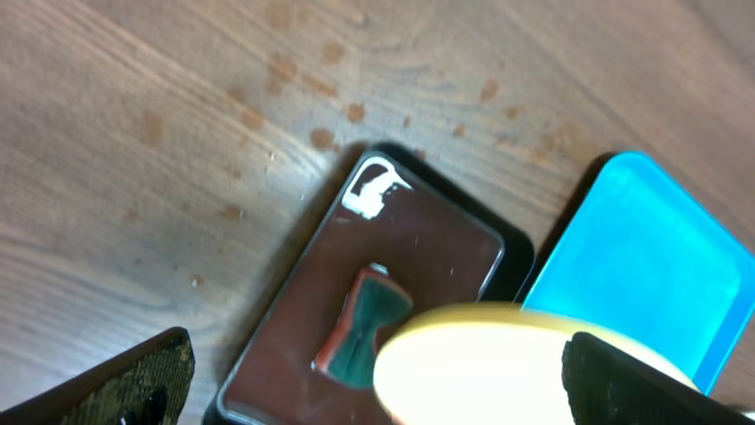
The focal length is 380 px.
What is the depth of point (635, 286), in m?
0.434
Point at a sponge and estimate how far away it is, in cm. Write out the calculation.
Pixel: (379, 305)
Opposite edges: (338, 382), (390, 280)
Size in pixels = √((390 - 338)² + (382 - 280)²) = 114 px
True size ≈ 9.7 cm
Distance from the camera = focal length × true size / size in pixels = 380 × 9.7 / 114 = 32.3 cm
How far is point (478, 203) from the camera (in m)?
0.369
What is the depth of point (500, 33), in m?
0.364
